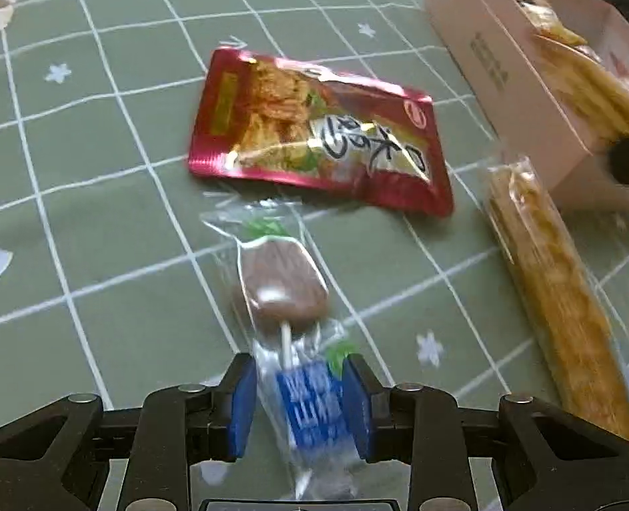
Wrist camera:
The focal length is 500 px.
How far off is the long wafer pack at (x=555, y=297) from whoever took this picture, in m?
0.209 m from the camera.
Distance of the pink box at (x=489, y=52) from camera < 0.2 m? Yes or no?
No
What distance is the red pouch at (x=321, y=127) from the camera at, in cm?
Estimated at 22.6 cm.
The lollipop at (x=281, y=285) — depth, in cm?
It's about 18.6 cm away.
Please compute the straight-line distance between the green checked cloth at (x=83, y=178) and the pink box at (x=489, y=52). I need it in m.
Approximately 0.257 m.
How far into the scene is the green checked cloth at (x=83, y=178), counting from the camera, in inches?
Maybe 7.6 in.
